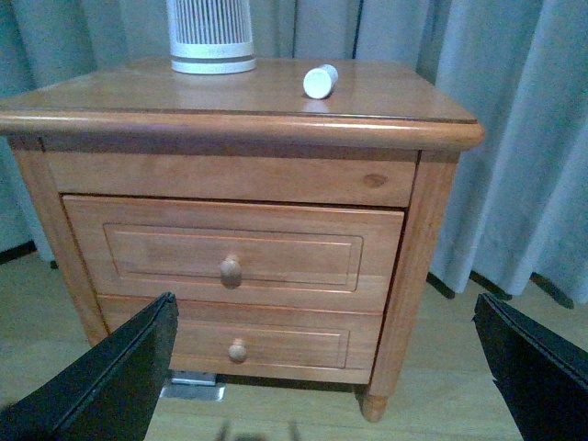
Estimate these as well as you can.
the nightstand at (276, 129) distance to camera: 13.2 in
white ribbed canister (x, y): (210, 35)
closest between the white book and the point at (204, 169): not in view
